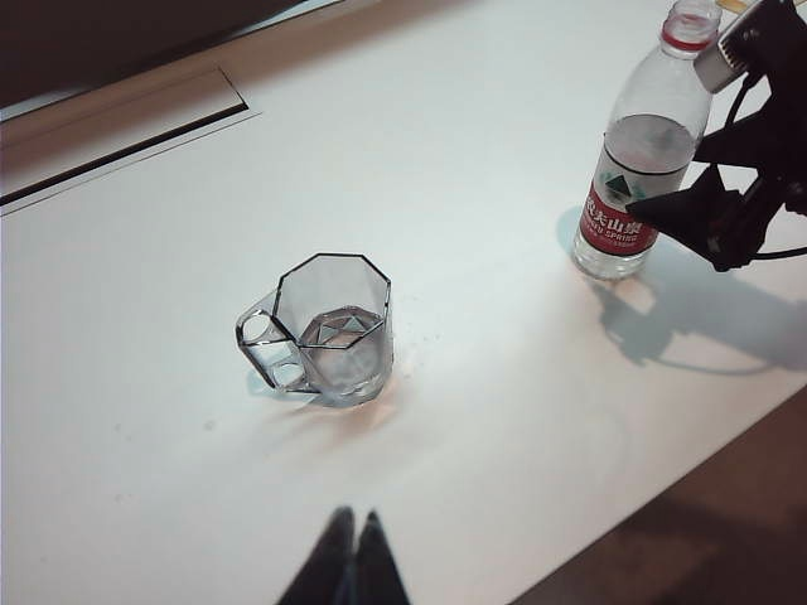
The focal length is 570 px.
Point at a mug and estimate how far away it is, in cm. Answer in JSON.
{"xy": [325, 324], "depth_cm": 46.3}
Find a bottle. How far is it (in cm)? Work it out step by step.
Pixel: (657, 125)
Opposite edges: (609, 119), (691, 156)
Span in the image = √((691 − 609)² + (156 − 119)²) = 90 px
Real span ≈ 6.1 cm
Distance from the camera = focal length × real span ÷ span in the image = 570 × 6.1 ÷ 90 = 38.6 cm
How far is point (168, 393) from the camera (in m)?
0.465
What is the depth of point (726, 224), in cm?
35.5
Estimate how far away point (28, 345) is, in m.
0.496
